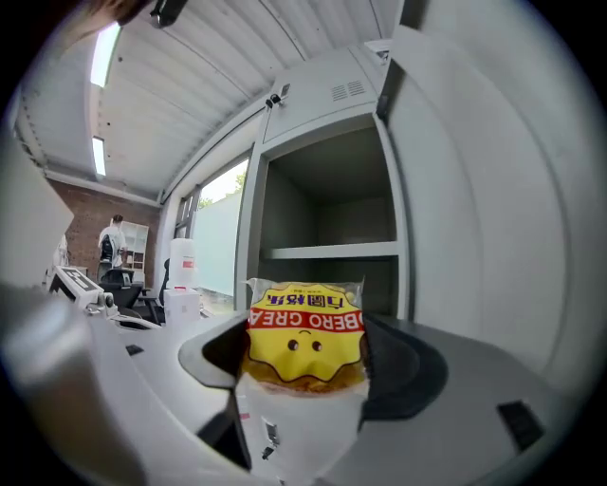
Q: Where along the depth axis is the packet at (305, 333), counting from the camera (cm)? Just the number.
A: 7.1
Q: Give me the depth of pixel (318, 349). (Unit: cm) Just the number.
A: 6.6
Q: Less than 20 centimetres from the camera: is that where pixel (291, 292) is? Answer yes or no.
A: Yes
